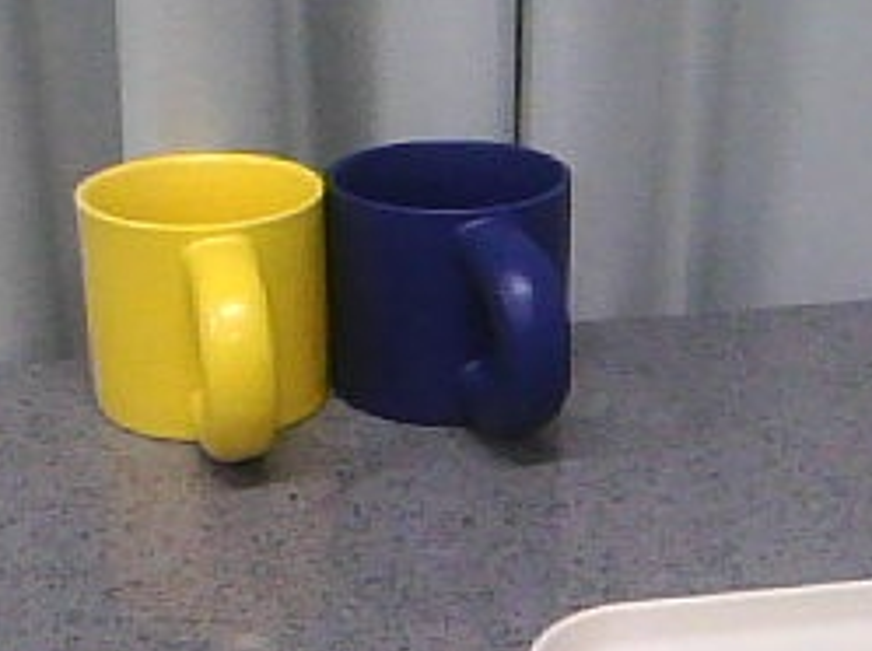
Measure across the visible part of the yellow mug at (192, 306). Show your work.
True size ≈ 8.2 cm
Edge pixels: (89, 311), (324, 301)
Size in the image = √((324 − 89)² + (311 − 301)²) = 235 px
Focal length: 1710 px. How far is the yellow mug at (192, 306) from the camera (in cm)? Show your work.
Distance = focal length × true size / size in the image = 1710 × 8.2 / 235 = 59.7 cm
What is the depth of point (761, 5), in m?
0.66
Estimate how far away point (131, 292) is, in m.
0.59
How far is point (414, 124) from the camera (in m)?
0.66
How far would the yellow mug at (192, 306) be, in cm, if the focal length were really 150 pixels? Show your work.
Distance = focal length × true size / size in the image = 150 × 8.2 / 235 = 5.2 cm
